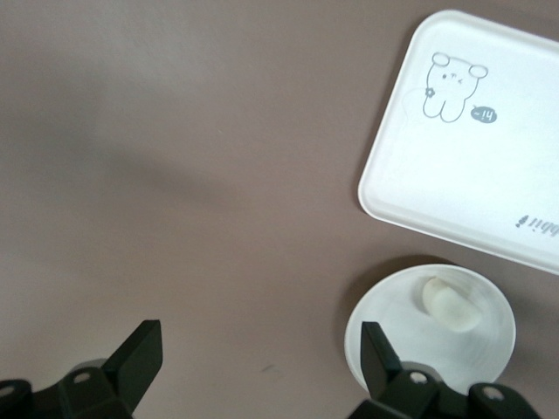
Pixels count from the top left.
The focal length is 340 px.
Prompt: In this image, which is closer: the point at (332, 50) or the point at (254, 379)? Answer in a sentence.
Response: The point at (332, 50) and the point at (254, 379) differ in depth, and the closer of them is the point at (332, 50).

